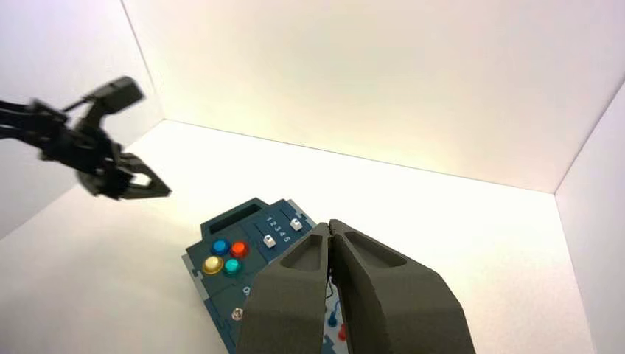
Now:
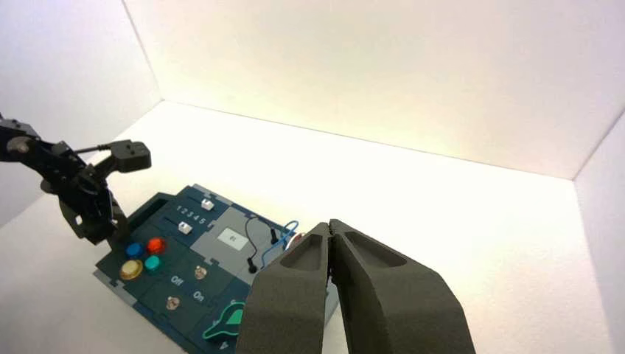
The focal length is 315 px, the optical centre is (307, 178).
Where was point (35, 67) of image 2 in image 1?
[48, 84]
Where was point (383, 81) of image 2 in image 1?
[374, 101]
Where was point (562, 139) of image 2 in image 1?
[542, 154]
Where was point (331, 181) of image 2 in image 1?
[325, 194]
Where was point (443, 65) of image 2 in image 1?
[429, 86]
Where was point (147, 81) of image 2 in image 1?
[151, 100]
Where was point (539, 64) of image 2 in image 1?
[515, 85]
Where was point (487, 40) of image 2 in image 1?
[468, 64]
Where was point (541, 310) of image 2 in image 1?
[526, 314]
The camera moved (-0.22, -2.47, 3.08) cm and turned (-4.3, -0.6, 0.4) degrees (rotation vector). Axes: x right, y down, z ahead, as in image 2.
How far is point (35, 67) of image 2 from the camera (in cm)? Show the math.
Same point in image 1: (48, 84)
Lens distortion: small
With the camera's turn undone = (48, 84) rotated by (4.3, 0.6, -0.4) degrees = (46, 60)
Shift in x = 46 - 35 = 11 px
Pixels from centre = 46 - 307 = -261 px
Depth = (focal length * move right - pixels from centre * move ahead) / shift = (315 * (-0.22) - (-261) * 3.08) / 11 = (-69.3 - (-803.88)) / 11 = 734.58 / 11 = 66.8 cm
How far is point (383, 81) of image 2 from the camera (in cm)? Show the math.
Same point in image 1: (374, 101)
Lens distortion: small
With the camera's turn undone = (374, 101) rotated by (4.3, 0.6, -0.4) degrees = (378, 75)
Shift in y = 75 - 81 = -6 px, too small to triangulate
Depth by eye ~ 67.0 cm
